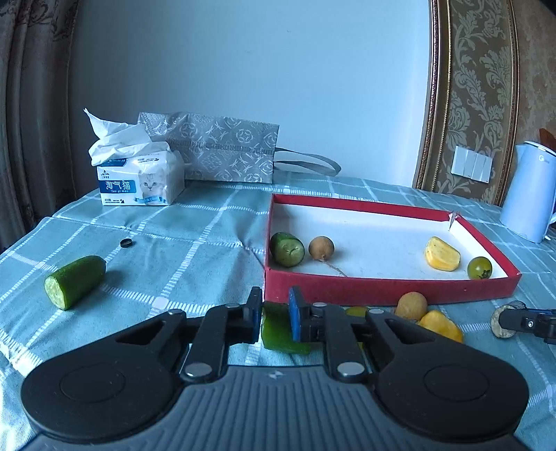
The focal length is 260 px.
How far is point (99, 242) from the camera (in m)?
0.271
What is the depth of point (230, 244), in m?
0.294
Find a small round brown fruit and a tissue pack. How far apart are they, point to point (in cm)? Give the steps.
Small round brown fruit: pixel (321, 246), depth ≈ 26.8 cm
Tissue pack: pixel (151, 179), depth ≈ 35.6 cm
Difference across the image ≈ 25.3 cm
Depth difference = 35.6 - 26.8 = 8.8 cm
Straight-line distance = sqrt(difference across the image^2 + depth difference^2) = sqrt(25.3^2 + 8.8^2) = 26.8 cm
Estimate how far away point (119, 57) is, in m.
0.632
